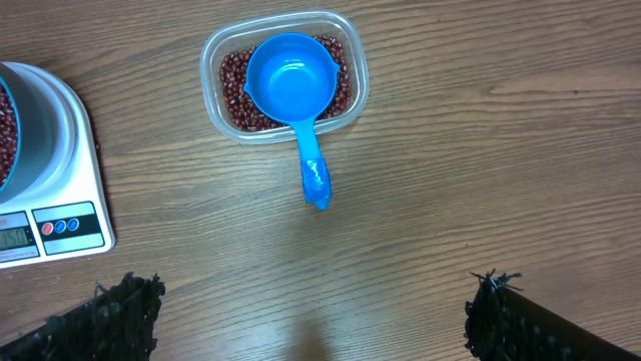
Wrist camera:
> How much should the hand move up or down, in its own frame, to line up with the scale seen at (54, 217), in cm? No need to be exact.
down: 12
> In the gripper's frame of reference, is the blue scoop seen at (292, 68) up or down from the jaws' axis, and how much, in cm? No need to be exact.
up: 3
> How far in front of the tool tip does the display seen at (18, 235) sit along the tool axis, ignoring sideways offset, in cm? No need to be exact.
23
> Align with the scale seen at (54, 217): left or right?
left
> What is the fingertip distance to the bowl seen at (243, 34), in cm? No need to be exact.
29
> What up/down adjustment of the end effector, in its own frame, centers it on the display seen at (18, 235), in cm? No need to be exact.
down: 14
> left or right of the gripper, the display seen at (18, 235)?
left
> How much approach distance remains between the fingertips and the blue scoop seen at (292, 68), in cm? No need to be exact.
30
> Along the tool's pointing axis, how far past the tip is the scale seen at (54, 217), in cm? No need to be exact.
24
